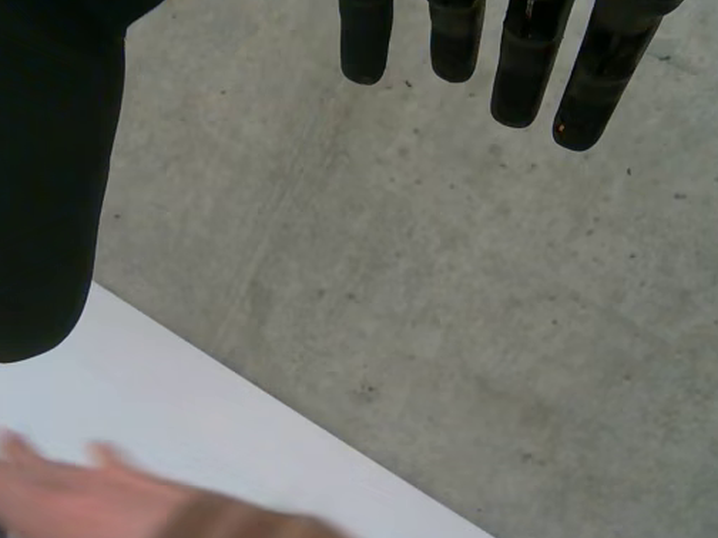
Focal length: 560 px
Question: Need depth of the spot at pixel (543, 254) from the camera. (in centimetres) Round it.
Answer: 64 cm

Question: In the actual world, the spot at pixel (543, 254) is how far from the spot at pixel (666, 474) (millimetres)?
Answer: 280 mm

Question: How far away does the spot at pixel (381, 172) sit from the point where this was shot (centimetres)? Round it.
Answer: 67 cm

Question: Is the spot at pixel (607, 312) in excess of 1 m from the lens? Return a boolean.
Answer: false

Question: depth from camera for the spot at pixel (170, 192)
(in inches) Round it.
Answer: 29 in

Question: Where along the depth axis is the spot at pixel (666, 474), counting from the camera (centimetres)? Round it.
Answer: 63 cm

